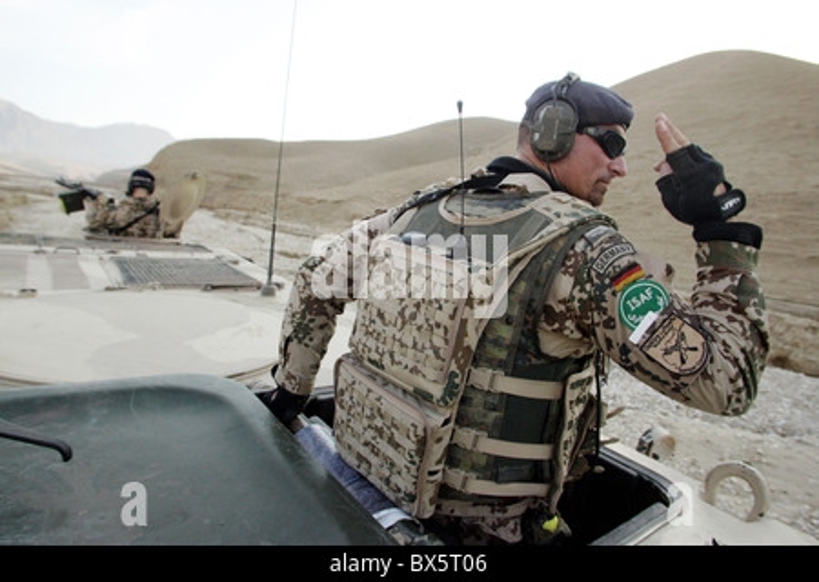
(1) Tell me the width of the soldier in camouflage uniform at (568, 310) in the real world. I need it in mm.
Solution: 568 millimeters
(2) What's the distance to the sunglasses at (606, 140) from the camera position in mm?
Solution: 1255 millimeters
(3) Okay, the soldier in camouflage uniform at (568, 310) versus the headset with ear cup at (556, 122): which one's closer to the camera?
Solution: the soldier in camouflage uniform
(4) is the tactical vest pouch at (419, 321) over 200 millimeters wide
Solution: yes
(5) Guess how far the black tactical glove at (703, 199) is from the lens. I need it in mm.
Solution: 1099 millimeters
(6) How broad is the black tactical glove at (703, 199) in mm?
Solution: 107 millimeters
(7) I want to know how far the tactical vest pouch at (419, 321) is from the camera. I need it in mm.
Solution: 1072 millimeters
